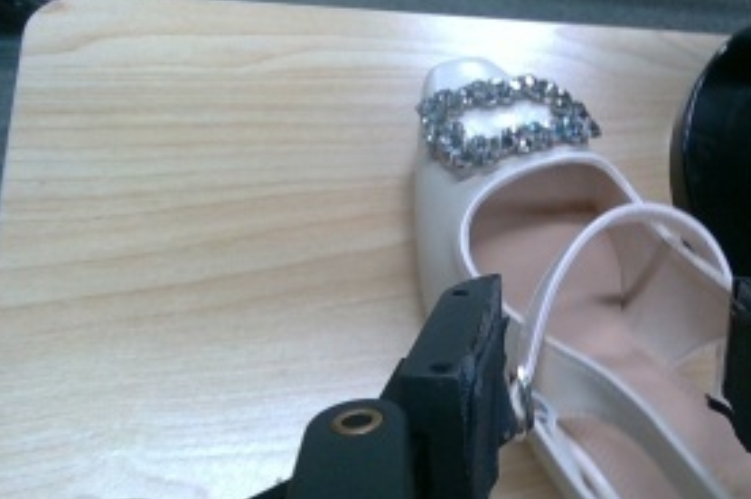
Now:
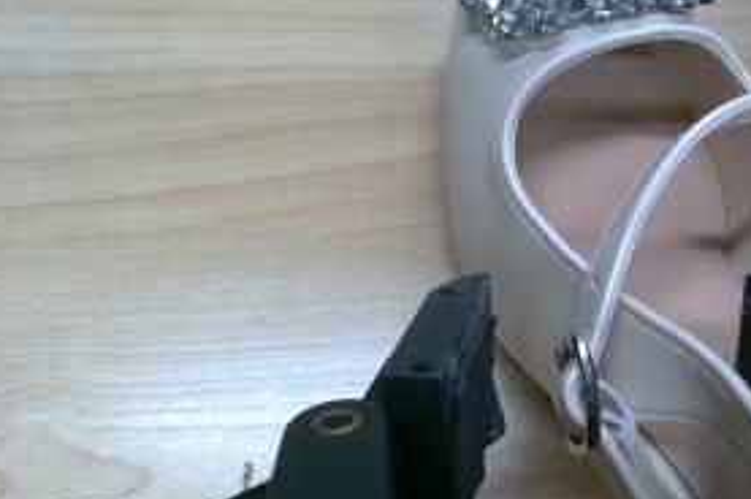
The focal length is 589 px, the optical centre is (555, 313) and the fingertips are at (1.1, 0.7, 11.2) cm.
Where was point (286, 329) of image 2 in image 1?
[301, 379]
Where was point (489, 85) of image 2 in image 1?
[447, 198]
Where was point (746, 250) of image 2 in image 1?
[636, 304]
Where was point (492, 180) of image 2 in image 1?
[452, 263]
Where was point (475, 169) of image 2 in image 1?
[440, 255]
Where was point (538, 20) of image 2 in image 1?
[480, 156]
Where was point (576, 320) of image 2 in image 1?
[515, 360]
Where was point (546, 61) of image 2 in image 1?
[487, 181]
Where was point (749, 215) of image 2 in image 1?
[637, 279]
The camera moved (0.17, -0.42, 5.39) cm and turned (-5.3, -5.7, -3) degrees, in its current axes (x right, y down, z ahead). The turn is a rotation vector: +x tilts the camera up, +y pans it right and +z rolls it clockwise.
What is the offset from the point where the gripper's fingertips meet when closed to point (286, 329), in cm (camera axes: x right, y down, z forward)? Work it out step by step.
Match in image 1: (301, 379)
Lens distortion: small
With the camera's turn undone = (301, 379) rotated by (5.3, 5.7, 3) degrees = (367, 312)
Disparity in x = 367 - 286 = 81 px
Pixels from centre = 367 - 555 = -188 px
Depth = (focal length * move right - pixels from centre * move ahead) / disparity = (589 * 0.17 - (-188) * 5.39) / 81 = (100.13 - (-1013.32)) / 81 = 1113.45 / 81 = 13.7 cm
Right of the camera = (x - centre x) * depth / focal length = (286 - 555) * 13.7 / 589 = -6.3 cm
Down from the camera = (y - centre y) * depth / focal length = (329 - 313) * 13.7 / 589 = 0.4 cm
From the fingertips = (right, down, depth) - fingertips = (-6.3, 0.4, 13.7) - (1.1, 0.7, 11.2) = (-7.4, -0.3, 2.5) cm
Between the fingers? no
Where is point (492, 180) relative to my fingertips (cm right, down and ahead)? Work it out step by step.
Match in image 1: (452, 263)
Lens distortion: small
With the camera's turn undone = (452, 263) rotated by (5.3, 5.7, 3) degrees = (515, 205)
Disparity in y = 205 - 180 = 25 px
Pixels from centre = 205 - 313 = -108 px
Depth = (focal length * move down - pixels from centre * move ahead) / disparity = (589 * (-0.42) - (-108) * 5.39) / 25 = (-247.38 - (-582.12)) / 25 = 334.74 / 25 = 13.4 cm
Right of the camera = (x - centre x) * depth / focal length = (492 - 555) * 13.4 / 589 = -1.4 cm
Down from the camera = (y - centre y) * depth / focal length = (180 - 313) * 13.4 / 589 = -3.0 cm
From the fingertips = (right, down, depth) - fingertips = (-1.4, -3.0, 13.4) - (1.1, 0.7, 11.2) = (-2.5, -3.7, 2.2) cm
Between the fingers? no
